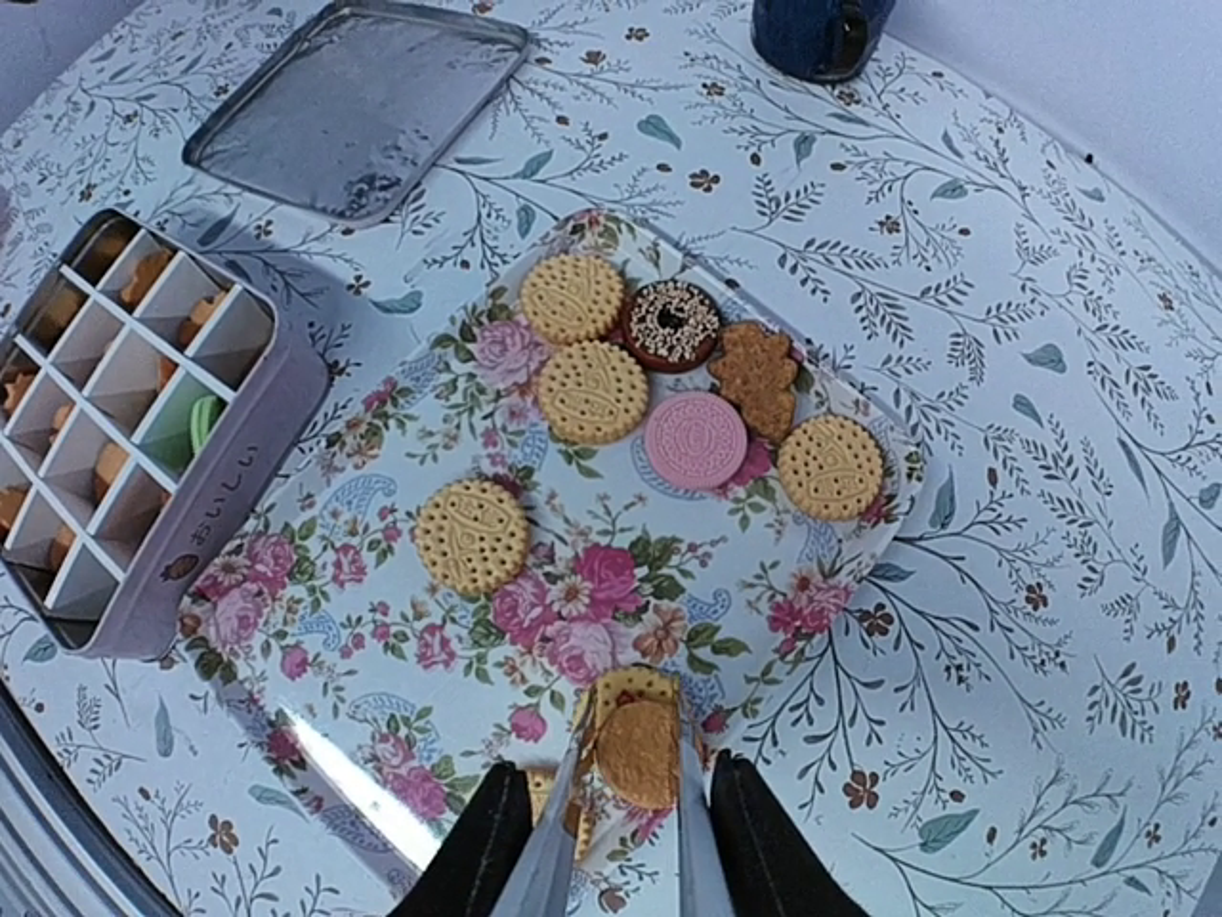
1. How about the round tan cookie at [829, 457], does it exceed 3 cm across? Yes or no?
yes
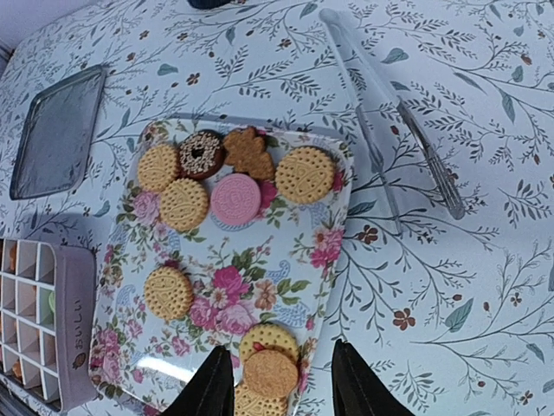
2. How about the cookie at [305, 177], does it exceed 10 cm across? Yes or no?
no
